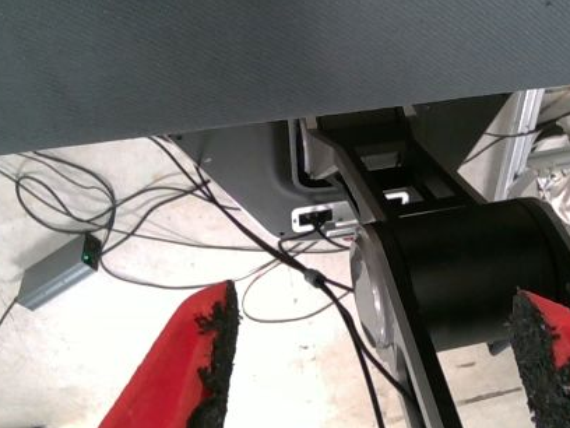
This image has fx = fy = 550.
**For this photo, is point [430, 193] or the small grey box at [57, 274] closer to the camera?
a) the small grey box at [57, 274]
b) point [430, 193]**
b)

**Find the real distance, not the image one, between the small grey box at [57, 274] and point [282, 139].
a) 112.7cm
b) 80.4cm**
b)

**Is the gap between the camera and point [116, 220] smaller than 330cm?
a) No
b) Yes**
b)

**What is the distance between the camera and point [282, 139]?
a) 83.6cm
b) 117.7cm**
a)

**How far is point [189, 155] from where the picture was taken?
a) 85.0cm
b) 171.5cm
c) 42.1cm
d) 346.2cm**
a)

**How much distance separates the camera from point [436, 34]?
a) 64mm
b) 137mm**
b)

